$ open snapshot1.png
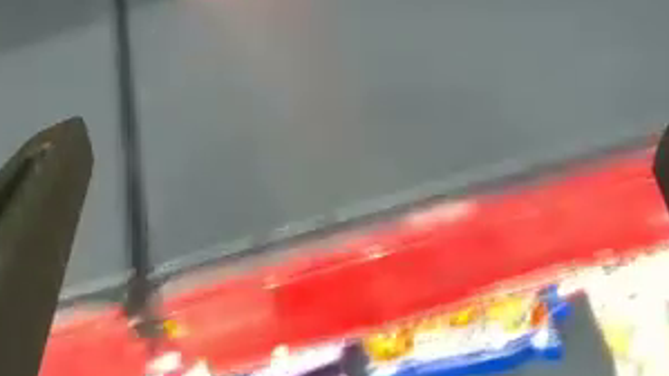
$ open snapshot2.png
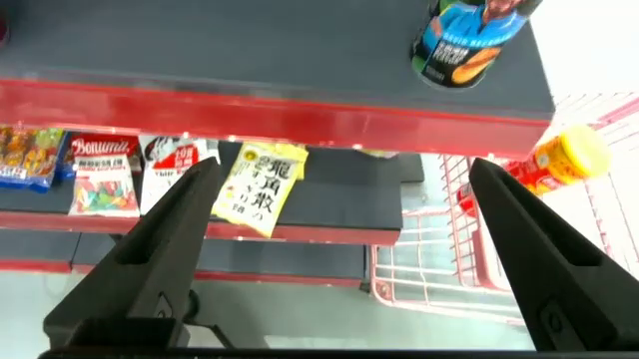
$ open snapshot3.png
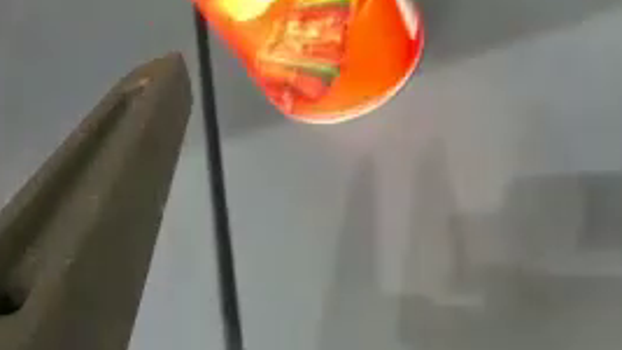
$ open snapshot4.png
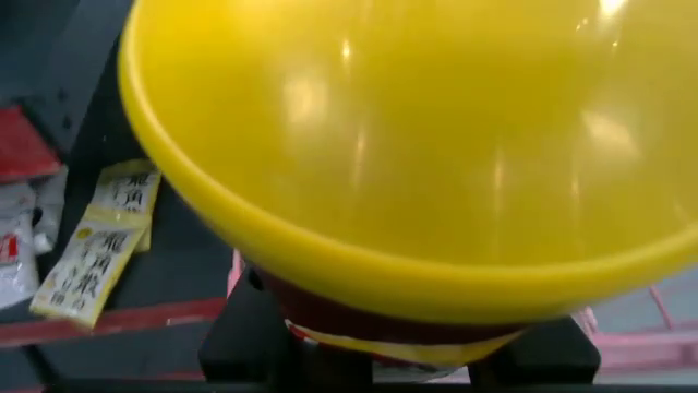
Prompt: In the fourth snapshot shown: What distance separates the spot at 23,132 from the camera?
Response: 20.3cm

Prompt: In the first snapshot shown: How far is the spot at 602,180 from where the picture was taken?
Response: 25.8cm

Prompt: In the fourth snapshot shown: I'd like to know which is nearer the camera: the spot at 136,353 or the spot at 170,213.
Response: the spot at 170,213

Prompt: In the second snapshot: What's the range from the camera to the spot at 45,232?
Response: 98.3cm

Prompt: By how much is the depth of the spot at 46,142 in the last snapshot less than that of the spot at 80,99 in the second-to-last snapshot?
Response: 13.7cm

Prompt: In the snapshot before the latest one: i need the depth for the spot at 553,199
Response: 24.3cm

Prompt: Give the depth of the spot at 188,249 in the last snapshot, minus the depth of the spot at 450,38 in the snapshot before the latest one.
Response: 32.6cm

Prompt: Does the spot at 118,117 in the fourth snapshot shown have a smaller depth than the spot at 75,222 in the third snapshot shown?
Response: no

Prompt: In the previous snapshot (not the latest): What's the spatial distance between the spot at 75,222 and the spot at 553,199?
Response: 18.3cm

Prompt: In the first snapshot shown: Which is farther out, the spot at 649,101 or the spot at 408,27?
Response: the spot at 408,27

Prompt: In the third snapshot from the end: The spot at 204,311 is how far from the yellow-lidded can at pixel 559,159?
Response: 102.5cm

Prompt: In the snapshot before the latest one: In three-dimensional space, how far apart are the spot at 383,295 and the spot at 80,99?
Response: 16.7cm

